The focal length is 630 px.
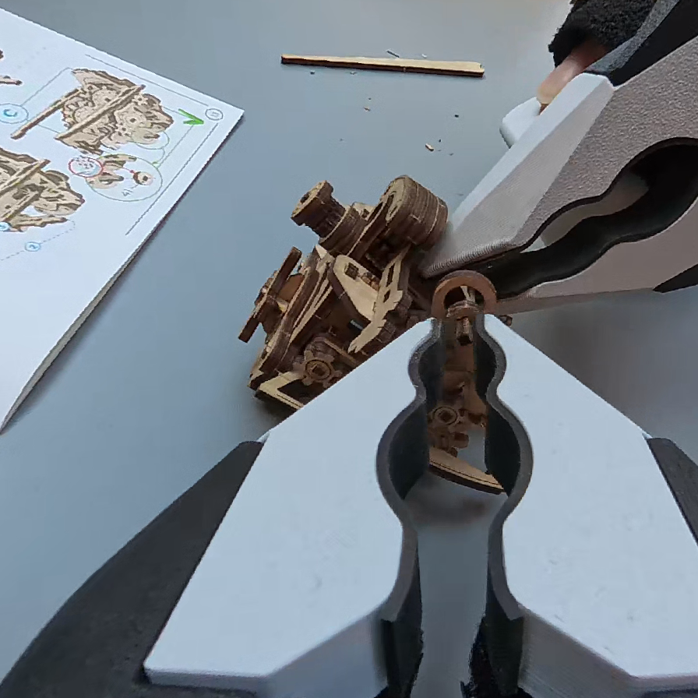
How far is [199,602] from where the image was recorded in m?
0.07

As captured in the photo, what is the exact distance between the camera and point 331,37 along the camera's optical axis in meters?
0.31

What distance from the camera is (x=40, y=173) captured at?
0.23 metres

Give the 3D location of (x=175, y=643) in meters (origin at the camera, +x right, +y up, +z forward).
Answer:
(-0.018, -0.032, 0.070)

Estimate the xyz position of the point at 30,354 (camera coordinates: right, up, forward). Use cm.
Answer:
(-8.0, -0.3, 18.5)

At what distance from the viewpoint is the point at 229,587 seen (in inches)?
2.99

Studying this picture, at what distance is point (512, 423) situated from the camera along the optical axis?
0.10 m

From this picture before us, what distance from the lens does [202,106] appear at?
0.856 feet

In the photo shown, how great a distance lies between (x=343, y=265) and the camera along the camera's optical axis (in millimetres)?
156

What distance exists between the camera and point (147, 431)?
181mm

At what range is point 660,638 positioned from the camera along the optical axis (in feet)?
0.20
